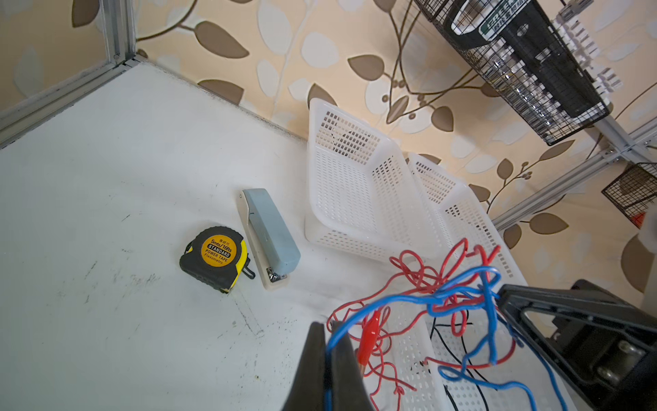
> Which way does the tape measure travel if it's shoved inward, toward the photo's middle, left or right?
[a] right
[b] left
[a] right
> Which side, left or right, should the arm veer to avoid clipping the tape measure?
[a] left
[b] right
[b] right
